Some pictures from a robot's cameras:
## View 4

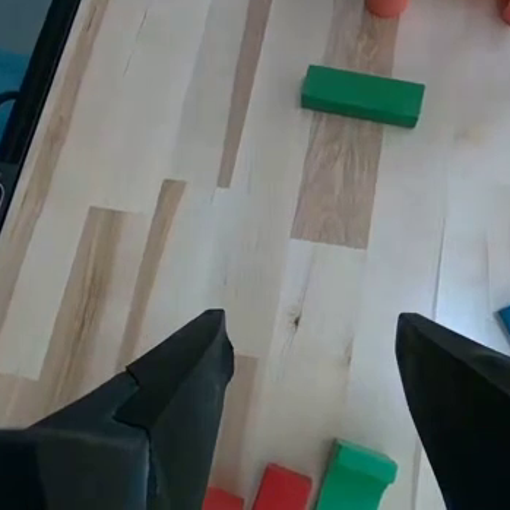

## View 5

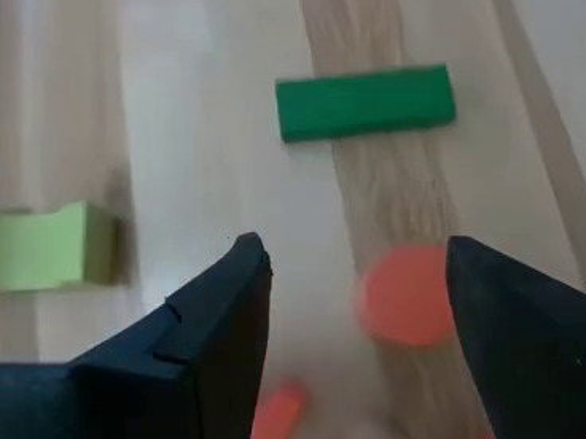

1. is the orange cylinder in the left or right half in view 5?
right
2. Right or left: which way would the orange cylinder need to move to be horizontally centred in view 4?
left
